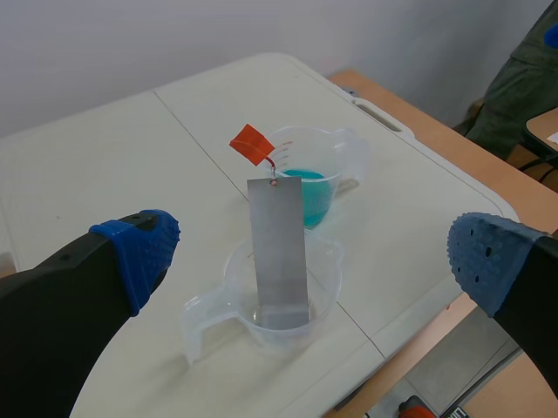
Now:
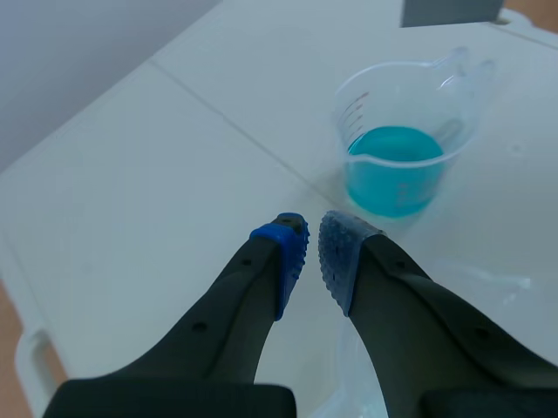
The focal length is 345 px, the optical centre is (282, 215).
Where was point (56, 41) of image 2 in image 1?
[79, 59]
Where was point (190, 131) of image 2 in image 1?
[167, 144]
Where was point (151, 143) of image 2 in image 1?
[135, 145]
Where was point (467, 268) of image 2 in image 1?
[331, 262]
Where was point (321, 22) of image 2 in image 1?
[280, 98]
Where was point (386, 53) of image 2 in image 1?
[317, 127]
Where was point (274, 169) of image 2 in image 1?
[221, 181]
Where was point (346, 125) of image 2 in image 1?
[274, 158]
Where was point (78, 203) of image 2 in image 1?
[64, 173]
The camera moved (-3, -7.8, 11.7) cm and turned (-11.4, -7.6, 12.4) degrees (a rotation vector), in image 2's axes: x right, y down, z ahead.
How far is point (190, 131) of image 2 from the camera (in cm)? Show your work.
Same point in image 1: (167, 144)
Lens distortion: small
Corrected for the turn = (167, 144) rotated by (11.4, 7.6, -12.4) degrees = (191, 96)
Parallax in y = 96 - 131 = -35 px
Pixels from centre = 96 - 215 = -119 px
Depth = (focal length · move down - pixels from centre · move ahead) / parallax = (345 · (-7.8) - (-119) · 11.7) / (-35) = (-2691 - (-1392.3)) / (-35) = -1298.7 / (-35) = 37.1 cm
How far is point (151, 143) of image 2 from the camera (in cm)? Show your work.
Same point in image 1: (135, 145)
Lens distortion: small
Corrected for the turn = (135, 145) rotated by (11.4, 7.6, -12.4) degrees = (161, 105)
Parallax in y = 105 - 143 = -38 px
Pixels from centre = 105 - 215 = -110 px
Depth = (focal length · move down - pixels from centre · move ahead) / parallax = (345 · (-7.8) - (-110) · 11.7) / (-38) = (-2691 - (-1287)) / (-38) = -1404 / (-38) = 36.9 cm
